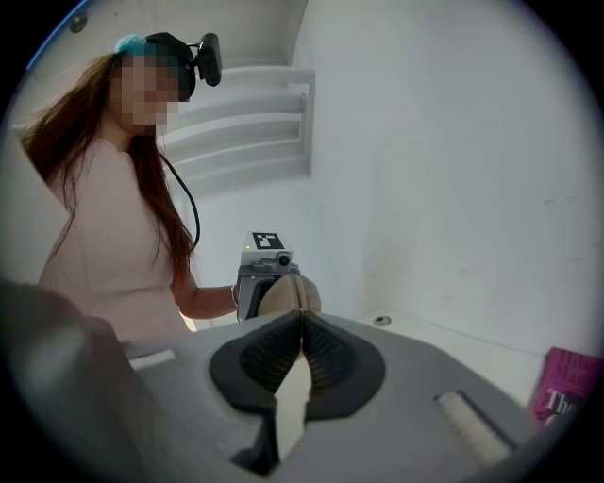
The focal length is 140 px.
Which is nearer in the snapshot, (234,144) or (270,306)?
(270,306)

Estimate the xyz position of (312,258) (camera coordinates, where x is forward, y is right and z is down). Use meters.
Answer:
(1.029, 0.079, 0.129)

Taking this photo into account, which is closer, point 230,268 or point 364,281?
point 364,281

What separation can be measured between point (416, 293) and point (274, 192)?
101.6 cm

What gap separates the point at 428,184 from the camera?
292 millimetres

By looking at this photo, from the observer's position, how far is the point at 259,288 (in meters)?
0.196

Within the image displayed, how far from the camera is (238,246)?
3.180 ft

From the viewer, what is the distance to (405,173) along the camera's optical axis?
1.158 feet

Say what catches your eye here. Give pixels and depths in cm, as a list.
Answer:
- case (288, 292): 14.0 cm

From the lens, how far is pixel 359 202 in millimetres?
597

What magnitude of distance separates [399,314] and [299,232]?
78.0cm

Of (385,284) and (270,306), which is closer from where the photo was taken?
(270,306)

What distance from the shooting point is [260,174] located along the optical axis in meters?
1.010

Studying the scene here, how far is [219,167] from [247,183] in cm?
28.1

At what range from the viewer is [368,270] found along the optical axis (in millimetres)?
622

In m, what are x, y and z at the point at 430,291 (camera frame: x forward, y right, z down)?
(0.332, 0.390, 0.154)

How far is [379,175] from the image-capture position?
45.2 centimetres

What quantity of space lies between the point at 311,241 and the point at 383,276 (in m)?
0.585
